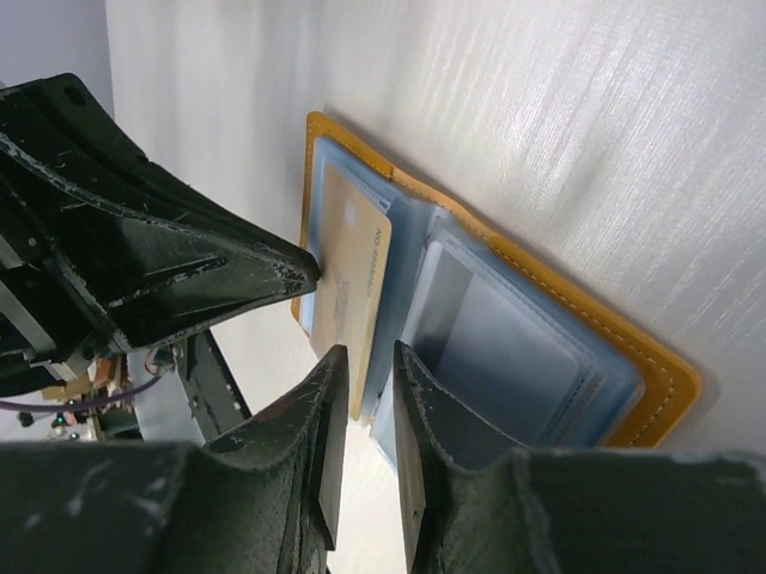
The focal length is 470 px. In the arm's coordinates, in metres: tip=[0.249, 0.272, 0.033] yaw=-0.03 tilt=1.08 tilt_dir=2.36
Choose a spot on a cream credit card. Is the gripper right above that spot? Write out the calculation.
Cream credit card: at (354, 232)
Spot straight below the gripper: (423, 341)
Offset right in the image ≈ -0.021 m
Offset up in the image ≈ 0.036 m
Image right, in the arm's axes = (cos(yaw), sin(yaw)) = (cos(-0.03), sin(-0.03)) = (1.000, -0.030)
Image up, in the arm's axes = (-sin(yaw), cos(yaw)) = (0.030, 1.000)
Move = offset right × image right + offset up × image up = -0.021 × (1.000, -0.030) + 0.036 × (0.030, 1.000) = (-0.020, 0.037) m
Target = tip + move = (0.249, 0.272) + (-0.020, 0.037) = (0.229, 0.309) m
Distance to move = √((-0.020)² + 0.037²) = 0.042 m
Lined up (within 0.02 m)? 0.042 ≥ 0.02, so no
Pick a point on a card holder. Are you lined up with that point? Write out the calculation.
Card holder: at (515, 340)
Spot straight below the gripper: (423, 341)
Offset right in the image ≈ 0.046 m
Offset up in the image ≈ 0.015 m
Image right, in the arm's axes = (cos(yaw), sin(yaw)) = (cos(-0.03), sin(-0.03)) = (1.000, -0.030)
Image up, in the arm's axes = (-sin(yaw), cos(yaw)) = (0.030, 1.000)
Move = offset right × image right + offset up × image up = 0.046 × (1.000, -0.030) + 0.015 × (0.030, 1.000) = (0.046, 0.014) m
Target = tip + move = (0.249, 0.272) + (0.046, 0.014) = (0.295, 0.286) m
Distance to move = √(0.046² + 0.014²) = 0.048 m
Lined up (within 0.02 m)? 0.048 ≥ 0.02, so no
